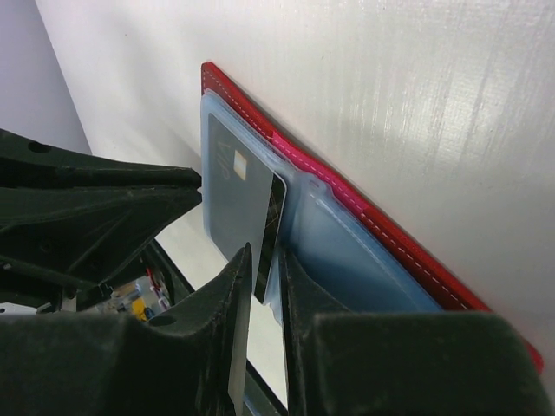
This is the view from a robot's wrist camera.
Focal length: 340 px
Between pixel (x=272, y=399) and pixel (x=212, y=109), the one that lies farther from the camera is pixel (x=272, y=399).
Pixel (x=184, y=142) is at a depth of twenty-one centimetres.
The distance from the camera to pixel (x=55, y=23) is forty-three centimetres.
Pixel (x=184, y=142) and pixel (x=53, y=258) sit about ten centimetres from each other.
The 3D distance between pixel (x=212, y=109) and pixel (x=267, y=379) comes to twenty-one centimetres.
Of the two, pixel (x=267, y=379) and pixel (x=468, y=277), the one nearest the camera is pixel (x=468, y=277).
